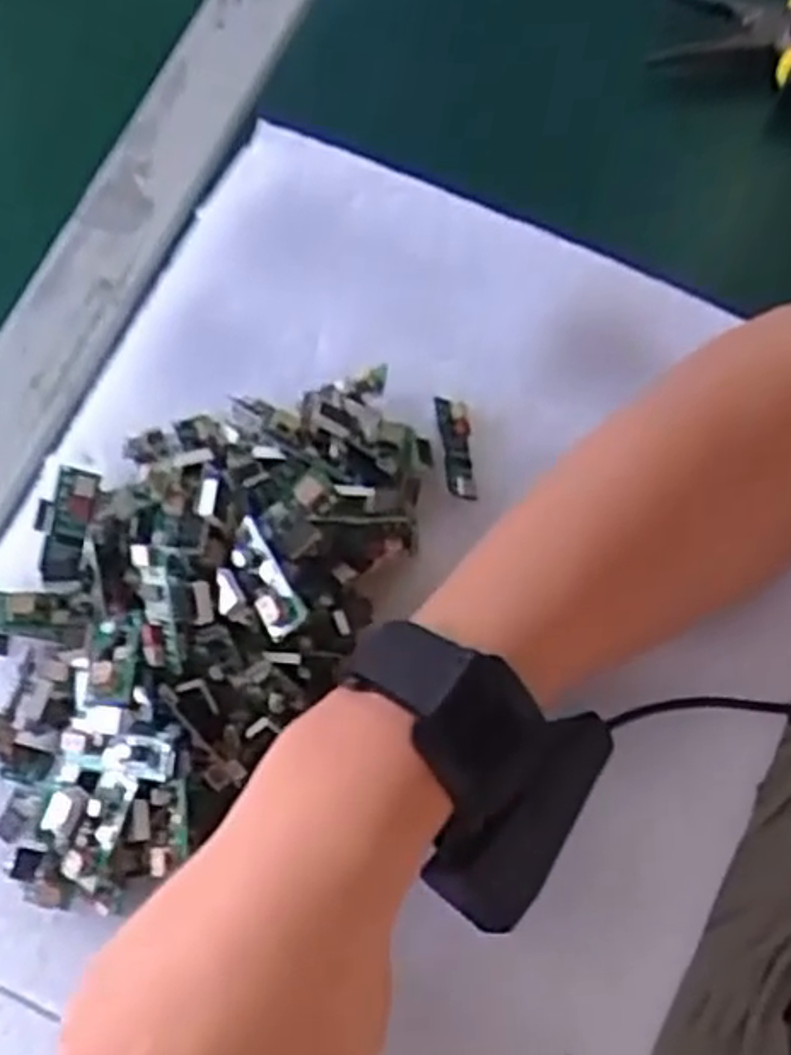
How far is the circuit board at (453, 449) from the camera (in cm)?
37.6
